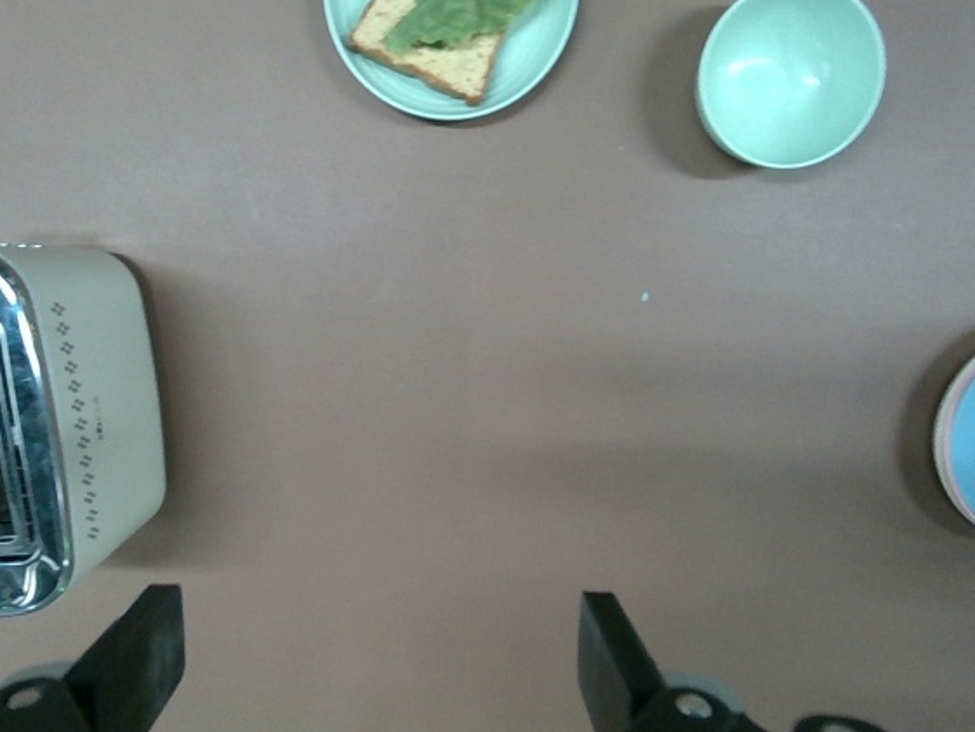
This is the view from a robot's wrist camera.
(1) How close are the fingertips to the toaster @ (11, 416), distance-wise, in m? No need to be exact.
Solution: 0.37
